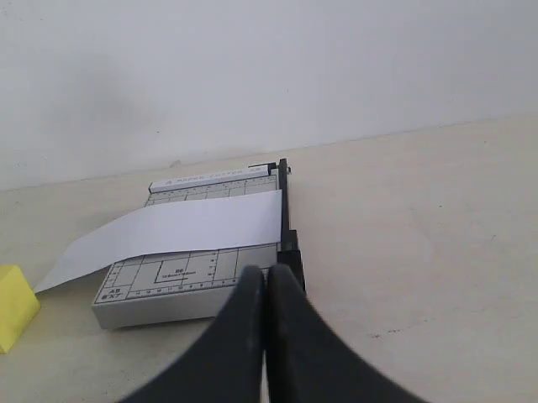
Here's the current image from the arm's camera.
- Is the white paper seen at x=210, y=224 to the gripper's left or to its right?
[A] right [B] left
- [B]
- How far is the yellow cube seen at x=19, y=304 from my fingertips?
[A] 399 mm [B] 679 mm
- [A]
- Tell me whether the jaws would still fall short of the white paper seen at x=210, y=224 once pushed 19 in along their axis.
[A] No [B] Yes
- [A]
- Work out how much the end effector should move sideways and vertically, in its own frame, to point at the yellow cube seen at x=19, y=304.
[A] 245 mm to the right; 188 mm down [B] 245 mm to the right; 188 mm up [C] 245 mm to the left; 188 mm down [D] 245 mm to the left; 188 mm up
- [C]
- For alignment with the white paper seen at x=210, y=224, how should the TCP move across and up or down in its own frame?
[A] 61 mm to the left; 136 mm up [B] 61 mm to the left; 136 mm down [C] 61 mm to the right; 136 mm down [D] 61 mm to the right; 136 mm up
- [B]
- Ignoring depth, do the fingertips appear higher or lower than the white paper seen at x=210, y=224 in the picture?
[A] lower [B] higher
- [A]
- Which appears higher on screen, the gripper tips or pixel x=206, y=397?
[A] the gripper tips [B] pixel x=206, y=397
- [A]
